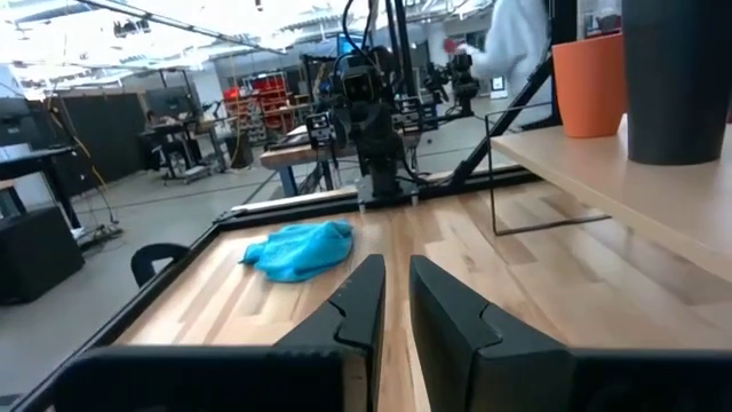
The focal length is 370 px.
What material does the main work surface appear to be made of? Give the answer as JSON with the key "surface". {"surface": "wood"}
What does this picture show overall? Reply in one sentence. A robot gripper's view of a workstation in a large open lab, with a cloth on the tabletop, containers on a shelf and another robot arm behind.
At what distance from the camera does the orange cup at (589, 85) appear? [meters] 0.389 meters
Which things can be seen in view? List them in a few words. Cloth, two cup-like containers, shelf, robot arm, gripper jaws
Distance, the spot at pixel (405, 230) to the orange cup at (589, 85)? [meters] 0.340 meters
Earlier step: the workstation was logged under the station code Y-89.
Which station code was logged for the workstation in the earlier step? The workstation was logged under station code Y-89.
